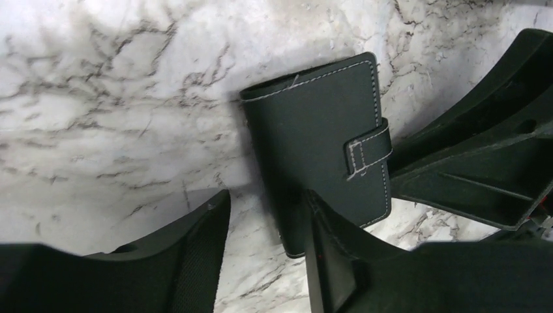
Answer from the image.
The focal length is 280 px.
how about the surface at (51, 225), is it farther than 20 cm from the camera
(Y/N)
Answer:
N.
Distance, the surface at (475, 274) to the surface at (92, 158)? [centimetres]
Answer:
roughly 13 cm
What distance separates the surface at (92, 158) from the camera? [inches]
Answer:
It's roughly 5 in from the lens.
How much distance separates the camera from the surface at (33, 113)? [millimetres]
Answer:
It's roughly 102 mm from the lens.
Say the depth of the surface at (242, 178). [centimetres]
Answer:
That's 15 cm.
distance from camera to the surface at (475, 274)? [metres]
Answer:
Looks like 0.03 m.
